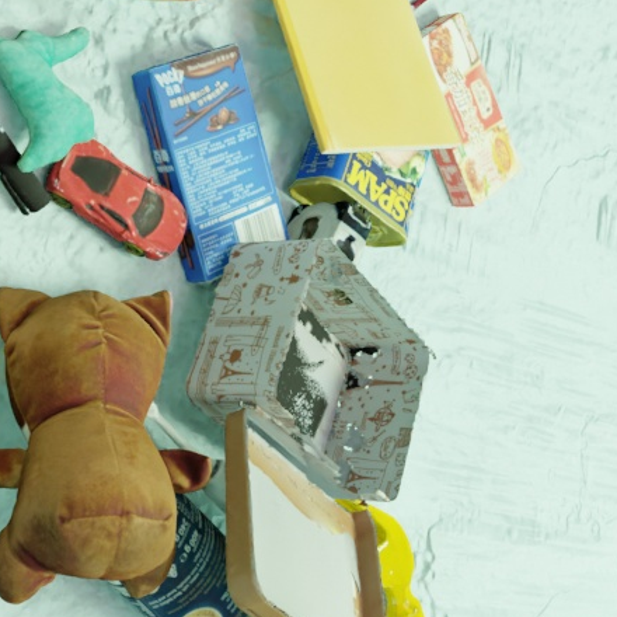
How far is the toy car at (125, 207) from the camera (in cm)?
86.7
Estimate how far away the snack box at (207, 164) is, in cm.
92.7
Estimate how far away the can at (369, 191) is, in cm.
100.0
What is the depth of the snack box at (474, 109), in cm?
109.8
